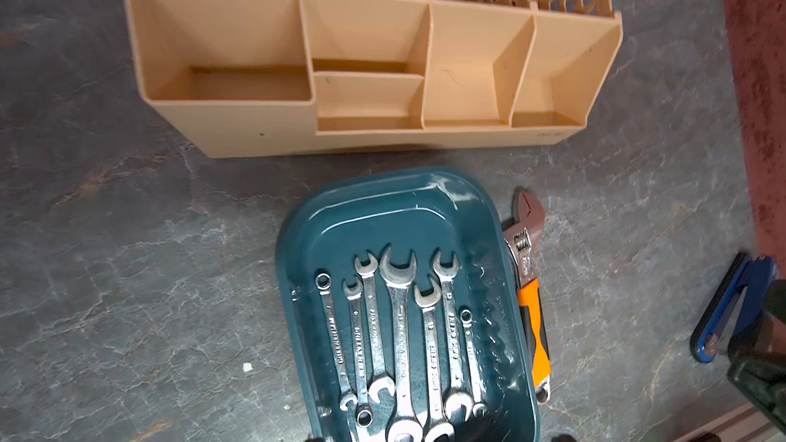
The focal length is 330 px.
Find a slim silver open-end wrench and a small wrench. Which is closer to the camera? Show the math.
Slim silver open-end wrench: pixel (323, 280), depth ~ 27.8 cm
Small wrench: pixel (459, 399), depth ~ 31.0 cm
Depths: 27.8 < 31.0
Answer: slim silver open-end wrench
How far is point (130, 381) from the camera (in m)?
0.24
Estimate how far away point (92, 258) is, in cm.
23.2
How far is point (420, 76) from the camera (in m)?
0.24
